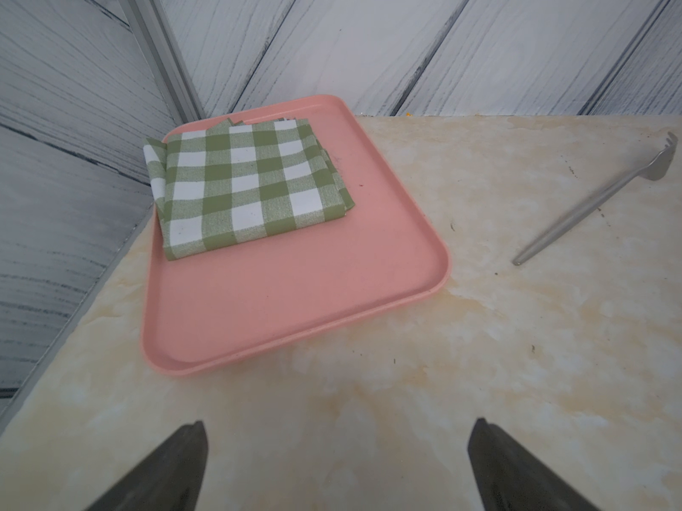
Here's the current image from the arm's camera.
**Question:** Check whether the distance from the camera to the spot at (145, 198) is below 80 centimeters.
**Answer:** yes

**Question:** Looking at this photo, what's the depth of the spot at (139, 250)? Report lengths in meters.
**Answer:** 0.241 meters

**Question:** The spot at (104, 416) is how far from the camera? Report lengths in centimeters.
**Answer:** 16.1 centimeters

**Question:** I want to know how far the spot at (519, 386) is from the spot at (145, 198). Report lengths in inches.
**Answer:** 16.3 inches

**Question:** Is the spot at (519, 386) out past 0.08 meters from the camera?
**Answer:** yes

